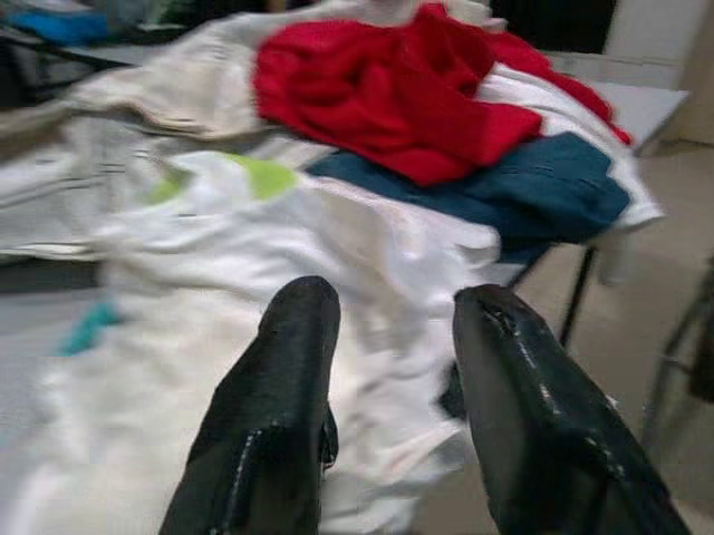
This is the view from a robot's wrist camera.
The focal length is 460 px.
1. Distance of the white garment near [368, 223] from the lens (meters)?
0.240
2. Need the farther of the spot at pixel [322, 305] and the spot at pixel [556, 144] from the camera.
spot at pixel [556, 144]
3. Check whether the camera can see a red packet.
No.
